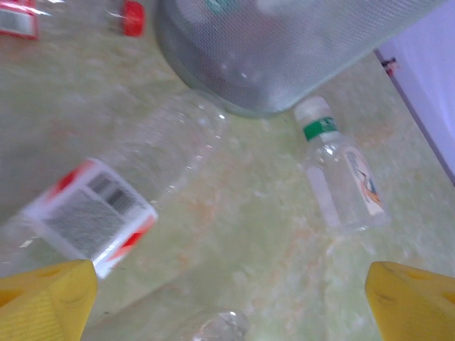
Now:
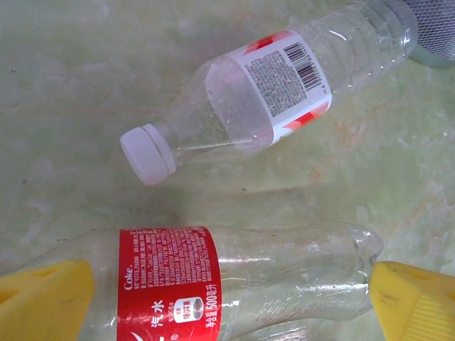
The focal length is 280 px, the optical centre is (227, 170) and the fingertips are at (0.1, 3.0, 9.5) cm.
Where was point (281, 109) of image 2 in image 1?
[96, 247]
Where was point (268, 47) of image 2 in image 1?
[69, 188]
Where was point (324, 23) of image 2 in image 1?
[129, 139]
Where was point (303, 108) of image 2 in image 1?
[122, 234]
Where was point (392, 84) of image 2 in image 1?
[234, 146]
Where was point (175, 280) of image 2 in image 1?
out of view
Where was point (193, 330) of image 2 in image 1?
out of view
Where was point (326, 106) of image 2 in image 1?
[151, 217]
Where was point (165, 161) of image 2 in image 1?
out of view
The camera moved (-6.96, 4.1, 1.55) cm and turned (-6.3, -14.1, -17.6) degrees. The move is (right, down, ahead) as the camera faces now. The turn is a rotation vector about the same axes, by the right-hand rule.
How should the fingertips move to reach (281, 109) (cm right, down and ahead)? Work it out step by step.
Match in image 1: (96, 247)
Lens distortion: small
With the camera's turn undone = (96, 247) rotated by (6.3, 14.1, 17.6) degrees = (163, 181)
Parallax in x = 163 − 281 = -118 px
Pixels from centre = 163 − 227 = -64 px
Depth = (focal length × move right − pixels from centre × move ahead) / parallax = (280 × (-6.96) − (-64) × 1.55) / (-118) = (-1948.8 − (-99.2)) / (-118) = -1849.6 / (-118) = 15.7 cm
Right of the camera = (x − centre x) × depth / focal length = (281 − 227) × 15.7 / 280 = 3.0 cm
Down from the camera = (y − centre y) × depth / focal length = (109 − 170) × 15.7 / 280 = -3.4 cm
Offset = (right, down, depth) − fingertips = (3.0, -3.4, 15.7) − (0.1, 3.0, 9.5) = (2.9, -6.4, 6.2) cm
Between the fingers? no
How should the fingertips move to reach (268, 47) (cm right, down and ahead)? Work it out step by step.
Match in image 1: (69, 188)
Lens distortion: small
With the camera's turn undone = (69, 188) rotated by (6.3, 14.1, 17.6) degrees = (155, 123)
Parallax in x = 155 − 268 = -113 px
Pixels from centre = 155 − 227 = -72 px
Depth = (focal length × move right − pixels from centre × move ahead) / parallax = (280 × (-6.96) − (-72) × 1.55) / (-113) = (-1948.8 − (-111.6)) / (-113) = -1837.2 / (-113) = 16.3 cm
Right of the camera = (x − centre x) × depth / focal length = (268 − 227) × 16.3 / 280 = 2.4 cm
Down from the camera = (y − centre y) × depth / focal length = (47 − 170) × 16.3 / 280 = -7.2 cm
Offset = (right, down, depth) − fingertips = (2.4, -7.2, 16.3) − (0.1, 3.0, 9.5) = (2.3, -10.2, 6.8) cm
Between the fingers? no
